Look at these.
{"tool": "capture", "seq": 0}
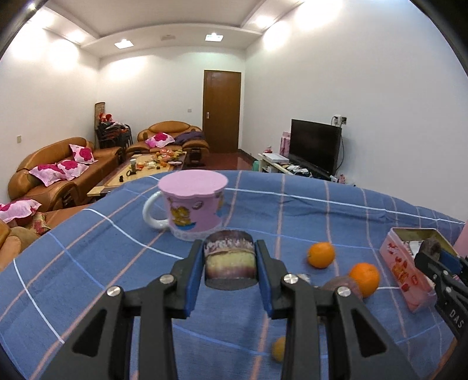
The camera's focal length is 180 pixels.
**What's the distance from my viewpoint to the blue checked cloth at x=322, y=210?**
30.4 centimeters

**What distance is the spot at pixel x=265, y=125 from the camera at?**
307.2 centimeters

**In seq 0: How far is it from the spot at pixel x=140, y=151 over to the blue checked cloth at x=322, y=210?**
323.5 centimeters

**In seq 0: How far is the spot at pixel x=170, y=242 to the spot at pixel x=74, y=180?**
211.8 centimeters

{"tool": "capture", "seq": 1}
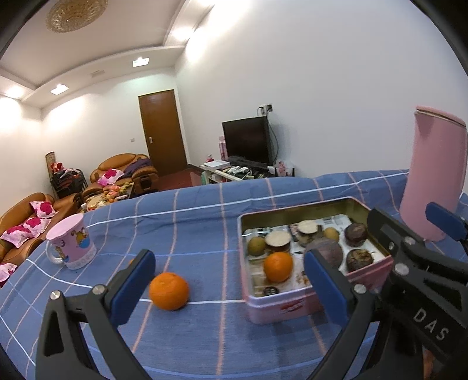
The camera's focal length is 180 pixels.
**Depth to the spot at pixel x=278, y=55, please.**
120.4 centimeters

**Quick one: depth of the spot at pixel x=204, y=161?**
355.1 centimeters

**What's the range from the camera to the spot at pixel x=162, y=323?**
14.6 centimeters

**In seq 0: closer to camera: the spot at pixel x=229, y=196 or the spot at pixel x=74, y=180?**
the spot at pixel x=229, y=196

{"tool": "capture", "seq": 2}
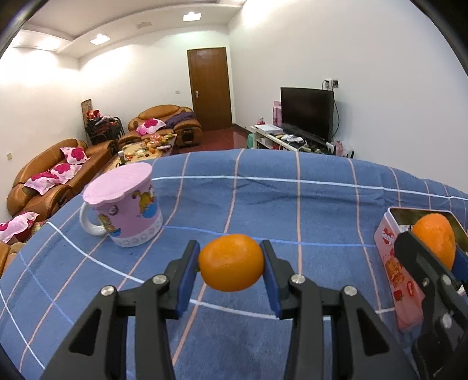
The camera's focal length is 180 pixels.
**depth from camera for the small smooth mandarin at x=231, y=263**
9.1 centimeters

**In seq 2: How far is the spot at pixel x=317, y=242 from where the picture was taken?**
19.3 centimeters

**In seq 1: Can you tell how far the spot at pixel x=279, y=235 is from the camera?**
22.9 centimeters

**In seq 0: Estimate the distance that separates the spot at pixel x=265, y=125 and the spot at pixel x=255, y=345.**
328.1 centimeters

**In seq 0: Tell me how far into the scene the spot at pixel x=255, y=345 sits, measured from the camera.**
11.6 centimeters

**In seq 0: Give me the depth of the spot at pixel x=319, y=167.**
162.2 centimeters

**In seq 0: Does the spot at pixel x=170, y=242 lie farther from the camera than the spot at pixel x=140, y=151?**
no

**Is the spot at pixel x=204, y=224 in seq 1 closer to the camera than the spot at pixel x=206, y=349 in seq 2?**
no

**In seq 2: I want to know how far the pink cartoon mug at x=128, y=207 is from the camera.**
17.8 centimeters

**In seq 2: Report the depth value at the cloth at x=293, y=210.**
23.1 centimeters

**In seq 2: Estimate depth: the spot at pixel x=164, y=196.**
28.4 centimeters

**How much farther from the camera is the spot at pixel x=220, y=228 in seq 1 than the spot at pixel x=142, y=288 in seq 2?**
23.5 centimeters

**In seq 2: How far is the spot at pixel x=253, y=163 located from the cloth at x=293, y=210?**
9.0 centimeters

